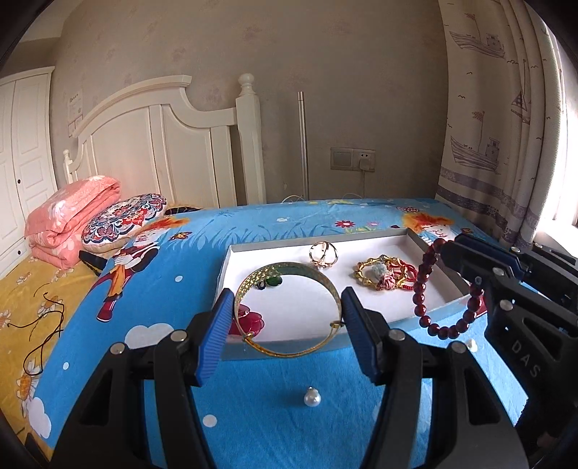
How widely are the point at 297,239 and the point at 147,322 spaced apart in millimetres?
241

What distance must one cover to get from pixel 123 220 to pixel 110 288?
40.3 centimetres

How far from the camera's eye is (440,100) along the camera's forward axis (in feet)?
2.01

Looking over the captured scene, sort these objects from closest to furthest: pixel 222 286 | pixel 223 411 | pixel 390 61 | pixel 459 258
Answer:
1. pixel 459 258
2. pixel 223 411
3. pixel 222 286
4. pixel 390 61

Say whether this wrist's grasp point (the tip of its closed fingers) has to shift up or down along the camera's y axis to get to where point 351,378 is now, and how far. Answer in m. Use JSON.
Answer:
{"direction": "down", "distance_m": 0.092}

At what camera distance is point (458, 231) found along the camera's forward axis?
38.6 centimetres

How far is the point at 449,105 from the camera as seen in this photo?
1.515 ft

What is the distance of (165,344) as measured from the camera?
6.7 cm

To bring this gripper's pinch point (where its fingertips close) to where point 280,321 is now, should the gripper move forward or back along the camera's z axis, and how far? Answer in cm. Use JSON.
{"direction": "forward", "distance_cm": 9.9}

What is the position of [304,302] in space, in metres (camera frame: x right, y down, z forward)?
(0.019, 0.077, 0.255)

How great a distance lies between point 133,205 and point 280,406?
821 mm

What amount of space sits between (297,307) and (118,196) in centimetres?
118.3

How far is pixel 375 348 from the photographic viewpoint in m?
0.07

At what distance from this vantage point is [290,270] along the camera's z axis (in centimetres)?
13.7

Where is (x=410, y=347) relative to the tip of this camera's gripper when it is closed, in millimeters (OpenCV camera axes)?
(45, 5, -65)

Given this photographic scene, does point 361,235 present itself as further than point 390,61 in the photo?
No

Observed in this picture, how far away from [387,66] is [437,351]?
0.94 metres

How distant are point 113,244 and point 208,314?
690 millimetres

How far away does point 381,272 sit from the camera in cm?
26.5

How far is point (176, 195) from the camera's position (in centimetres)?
93.8

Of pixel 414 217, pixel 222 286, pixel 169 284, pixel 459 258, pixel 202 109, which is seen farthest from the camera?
pixel 202 109

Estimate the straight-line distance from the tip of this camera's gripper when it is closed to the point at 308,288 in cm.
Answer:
15.0

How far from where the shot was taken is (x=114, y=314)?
23.0cm

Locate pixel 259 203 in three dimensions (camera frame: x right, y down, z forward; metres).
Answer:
(-0.113, -0.136, 0.875)

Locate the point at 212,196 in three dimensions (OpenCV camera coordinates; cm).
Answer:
(-32.6, -17.9, 91.2)

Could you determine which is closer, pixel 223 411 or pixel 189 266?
pixel 223 411

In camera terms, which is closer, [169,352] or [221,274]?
[169,352]
